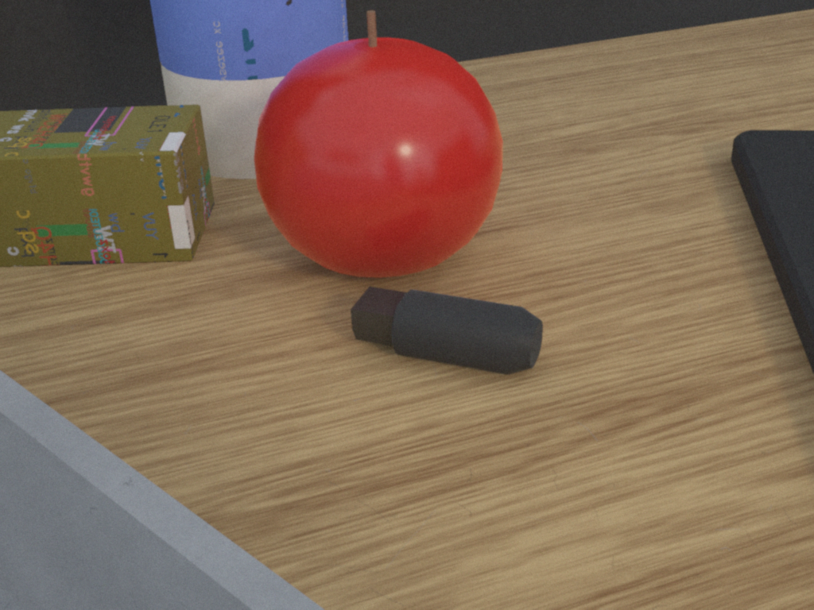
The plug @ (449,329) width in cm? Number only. 1.9
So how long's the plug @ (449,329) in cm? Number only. 5.4
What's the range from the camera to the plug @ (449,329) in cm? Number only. 27.4
